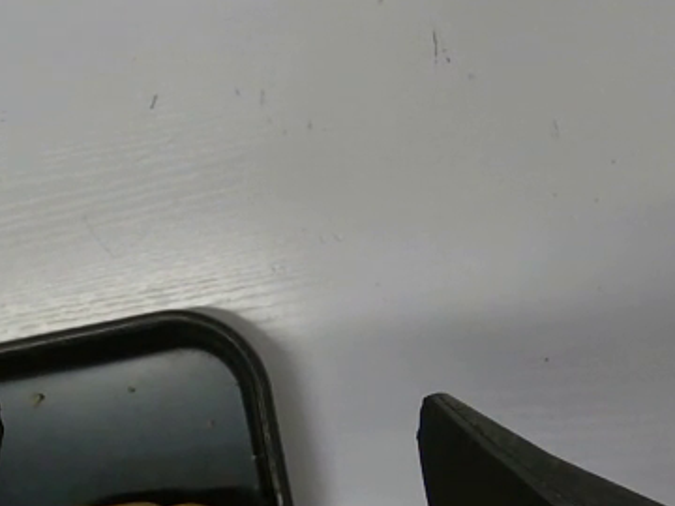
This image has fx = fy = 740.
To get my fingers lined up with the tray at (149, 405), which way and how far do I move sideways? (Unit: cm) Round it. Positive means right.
-3
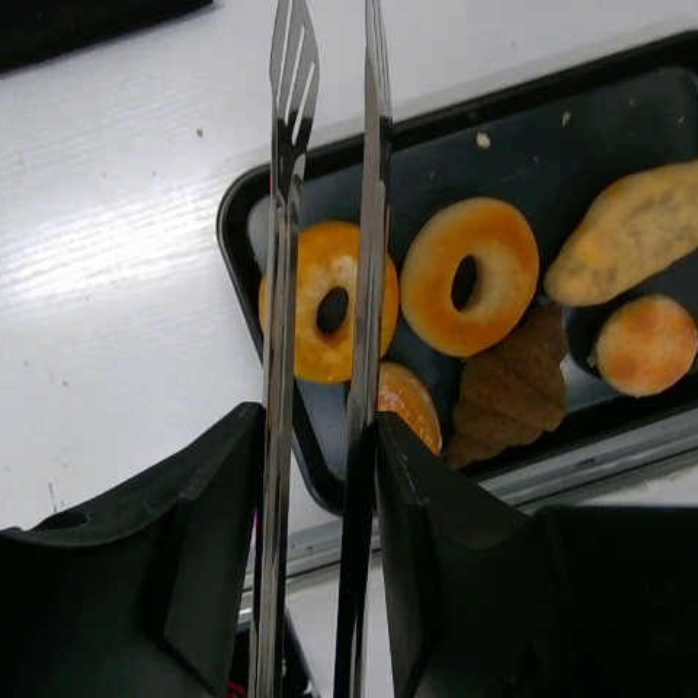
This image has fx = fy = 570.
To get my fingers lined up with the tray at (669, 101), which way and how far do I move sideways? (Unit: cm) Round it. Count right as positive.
+22
